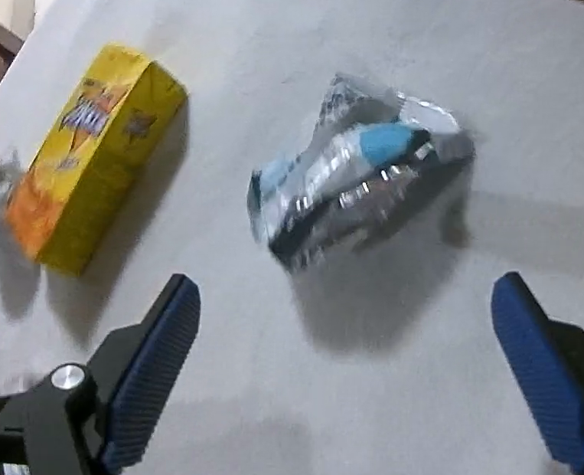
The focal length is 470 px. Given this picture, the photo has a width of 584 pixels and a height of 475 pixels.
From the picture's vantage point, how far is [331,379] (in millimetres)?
192

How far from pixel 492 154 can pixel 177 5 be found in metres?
0.241

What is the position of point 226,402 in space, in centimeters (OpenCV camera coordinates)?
(-3.2, 7.8, 21.1)

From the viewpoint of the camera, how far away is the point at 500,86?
18.6 centimetres

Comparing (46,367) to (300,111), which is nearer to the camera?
(300,111)

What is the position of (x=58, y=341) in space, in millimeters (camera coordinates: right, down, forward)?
(-150, 71, 272)

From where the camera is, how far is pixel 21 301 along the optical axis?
0.299m

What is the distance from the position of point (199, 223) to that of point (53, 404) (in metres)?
0.173

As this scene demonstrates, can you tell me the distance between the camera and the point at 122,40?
31.9cm

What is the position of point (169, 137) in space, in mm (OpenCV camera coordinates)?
(-73, -56, 267)

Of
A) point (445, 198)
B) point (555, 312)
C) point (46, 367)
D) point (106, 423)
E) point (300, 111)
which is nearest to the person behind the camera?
point (106, 423)

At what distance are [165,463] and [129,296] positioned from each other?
0.093 m

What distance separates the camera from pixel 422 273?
186 millimetres

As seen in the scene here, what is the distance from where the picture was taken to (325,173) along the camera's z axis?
0.175 meters

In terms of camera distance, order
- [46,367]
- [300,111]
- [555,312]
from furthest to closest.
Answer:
[46,367]
[300,111]
[555,312]

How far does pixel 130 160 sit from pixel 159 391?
7.62 inches

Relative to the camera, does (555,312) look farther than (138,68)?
No

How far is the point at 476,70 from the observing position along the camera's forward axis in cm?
19.3

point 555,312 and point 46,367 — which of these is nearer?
point 555,312

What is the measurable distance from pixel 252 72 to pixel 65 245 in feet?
0.483

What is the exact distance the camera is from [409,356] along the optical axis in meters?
0.180

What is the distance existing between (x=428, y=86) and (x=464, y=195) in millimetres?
56

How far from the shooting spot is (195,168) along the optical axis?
25.2 cm
